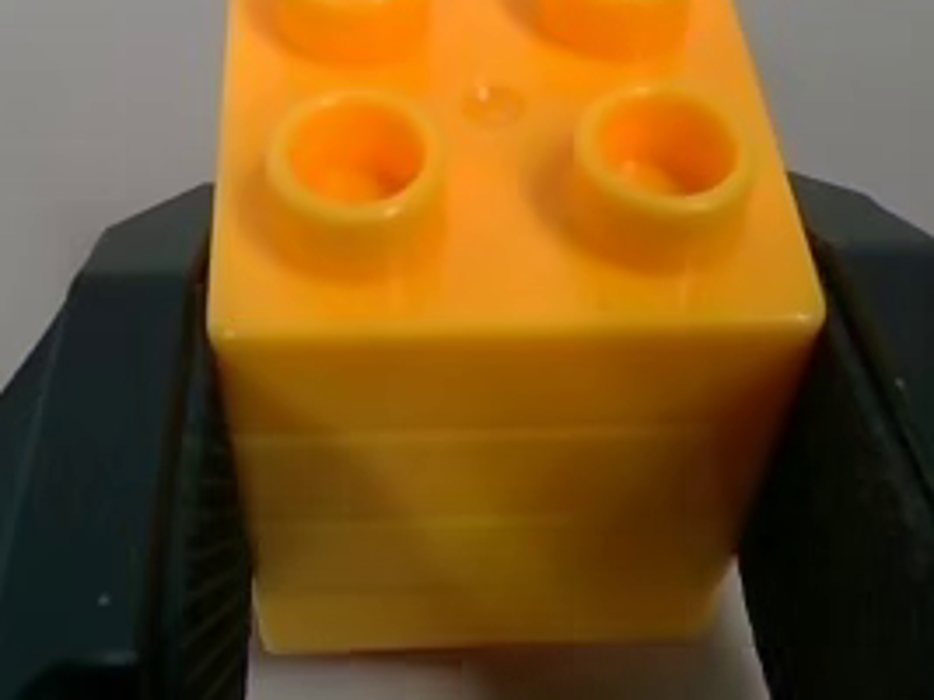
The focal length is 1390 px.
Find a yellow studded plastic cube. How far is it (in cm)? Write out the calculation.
Location: (515, 302)
Endpoints: (210, 282), (811, 266)
Apparent size = √((811 - 210)² + (282 - 266)²) = 601 px
Actual size ≈ 3.2 cm
Distance from the camera = focal length · actual size / apparent size = 1390 · 3.2 / 601 = 7.4 cm
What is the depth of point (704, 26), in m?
0.087
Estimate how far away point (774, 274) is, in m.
0.073
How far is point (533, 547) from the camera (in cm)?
8.7
